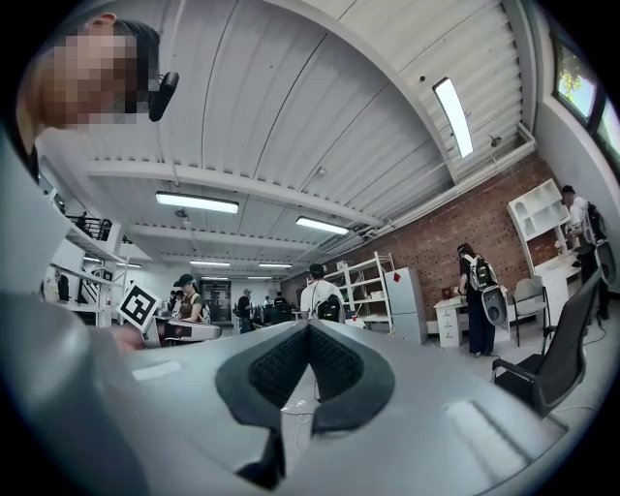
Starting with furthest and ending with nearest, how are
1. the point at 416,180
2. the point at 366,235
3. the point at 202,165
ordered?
1. the point at 366,235
2. the point at 416,180
3. the point at 202,165

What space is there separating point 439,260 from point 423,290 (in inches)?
27.25

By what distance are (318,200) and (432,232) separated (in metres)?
2.425

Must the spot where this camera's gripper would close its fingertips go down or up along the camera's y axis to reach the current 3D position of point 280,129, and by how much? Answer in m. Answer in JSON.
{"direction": "up", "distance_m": 1.318}

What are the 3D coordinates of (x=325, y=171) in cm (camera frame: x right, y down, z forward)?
(22.4, -107.5, 191.2)

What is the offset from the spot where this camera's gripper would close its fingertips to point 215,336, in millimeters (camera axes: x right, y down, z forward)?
(-184, 126, 129)

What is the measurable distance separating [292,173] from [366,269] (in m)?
3.073

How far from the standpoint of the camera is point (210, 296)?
5.015 m

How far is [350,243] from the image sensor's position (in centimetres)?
399.9

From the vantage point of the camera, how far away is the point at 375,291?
346.2 cm

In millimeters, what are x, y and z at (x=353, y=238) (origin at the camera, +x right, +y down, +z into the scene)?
(1123, -236, 3699)

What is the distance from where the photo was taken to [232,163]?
157.1cm

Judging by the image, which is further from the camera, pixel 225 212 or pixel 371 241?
pixel 371 241

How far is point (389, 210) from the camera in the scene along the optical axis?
10.147 ft

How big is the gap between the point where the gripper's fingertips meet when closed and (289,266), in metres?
5.020

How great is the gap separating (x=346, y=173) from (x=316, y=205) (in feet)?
2.303

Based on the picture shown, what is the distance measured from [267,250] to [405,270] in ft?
12.073

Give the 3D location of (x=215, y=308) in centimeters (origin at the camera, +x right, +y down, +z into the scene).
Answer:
(-376.5, 242.1, 494.7)

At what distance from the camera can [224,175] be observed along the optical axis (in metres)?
1.655

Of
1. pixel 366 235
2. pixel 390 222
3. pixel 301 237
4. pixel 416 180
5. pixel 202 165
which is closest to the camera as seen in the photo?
pixel 202 165

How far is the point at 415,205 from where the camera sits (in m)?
2.940

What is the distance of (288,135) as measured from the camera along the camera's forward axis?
136.0 cm

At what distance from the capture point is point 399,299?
2418mm

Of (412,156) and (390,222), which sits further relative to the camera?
(390,222)

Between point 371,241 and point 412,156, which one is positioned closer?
point 412,156

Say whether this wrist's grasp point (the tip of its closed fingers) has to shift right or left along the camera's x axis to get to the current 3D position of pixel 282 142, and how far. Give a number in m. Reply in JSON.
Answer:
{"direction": "left", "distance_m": 0.312}

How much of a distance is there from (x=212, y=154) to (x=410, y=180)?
10.096 feet
